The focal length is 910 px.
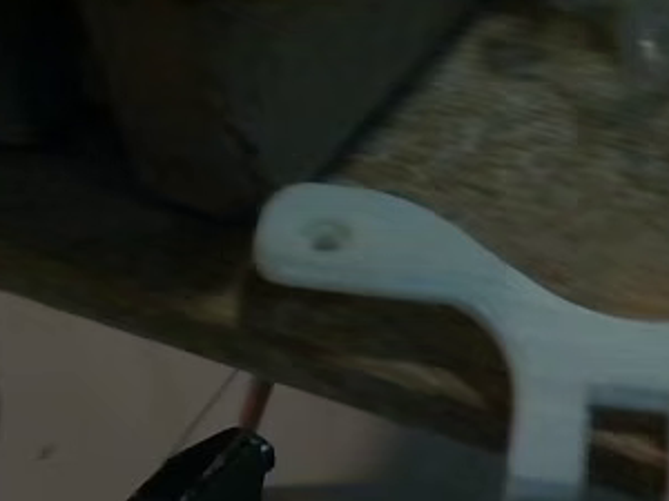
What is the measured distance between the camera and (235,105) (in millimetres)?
173

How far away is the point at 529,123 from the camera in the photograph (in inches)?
8.86

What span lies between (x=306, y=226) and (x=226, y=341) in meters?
0.03

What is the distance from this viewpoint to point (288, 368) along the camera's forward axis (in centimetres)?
17.6

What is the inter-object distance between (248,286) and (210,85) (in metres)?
0.04

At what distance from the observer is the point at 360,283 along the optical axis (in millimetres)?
161

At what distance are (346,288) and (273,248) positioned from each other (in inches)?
0.58

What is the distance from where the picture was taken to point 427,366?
16.7cm

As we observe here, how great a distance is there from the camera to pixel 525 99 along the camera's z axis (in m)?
0.23

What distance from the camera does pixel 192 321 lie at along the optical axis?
0.595ft

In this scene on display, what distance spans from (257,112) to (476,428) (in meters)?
0.07

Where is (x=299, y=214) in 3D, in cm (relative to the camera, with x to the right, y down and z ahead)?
(-0.6, -0.6, 17.0)

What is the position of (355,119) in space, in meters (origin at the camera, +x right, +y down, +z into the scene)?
(0.006, -0.030, 0.217)

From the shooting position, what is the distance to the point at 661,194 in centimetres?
20.5

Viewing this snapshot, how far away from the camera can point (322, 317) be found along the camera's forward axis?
0.18 meters

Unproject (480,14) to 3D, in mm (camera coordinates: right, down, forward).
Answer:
(41, -66, 257)
